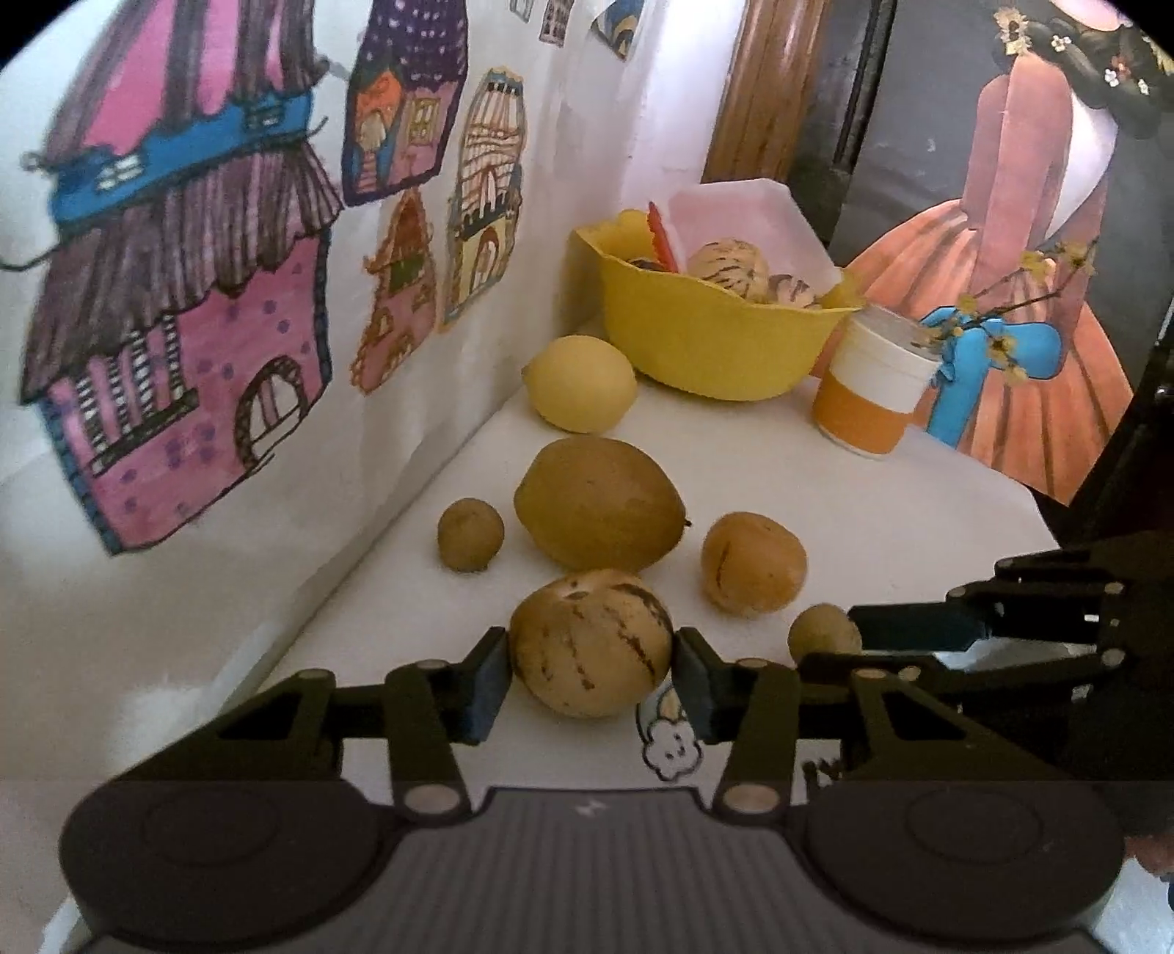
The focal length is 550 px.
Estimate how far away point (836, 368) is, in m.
0.370
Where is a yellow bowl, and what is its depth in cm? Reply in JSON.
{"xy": [698, 339], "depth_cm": 32.5}
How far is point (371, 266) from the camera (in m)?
0.124
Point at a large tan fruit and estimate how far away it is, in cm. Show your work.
Pixel: (596, 505)
Edge pixels: (553, 441), (643, 568)
Size in the image = sqrt((643 - 553)^2 + (568 - 441)^2) = 156 px
True size ≈ 6.0 cm
Distance = focal length * true size / size in the image = 550 * 6.0 / 156 = 21.2 cm
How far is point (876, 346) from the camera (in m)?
0.334
